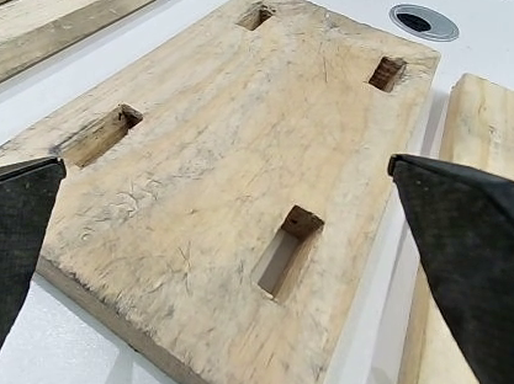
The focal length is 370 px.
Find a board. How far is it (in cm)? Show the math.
Position in the image: (226, 188)
Edge pixels: (36, 124), (370, 245)
Apparent size = sqrt((370 - 36)^2 + (245 - 124)^2) = 355 px
True size ≈ 14.0 cm
Distance from the camera = focal length * true size / apparent size = 370 * 14.0 / 355 = 14.6 cm
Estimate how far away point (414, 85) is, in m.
0.210
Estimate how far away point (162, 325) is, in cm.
10.7
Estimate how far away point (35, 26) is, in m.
0.209
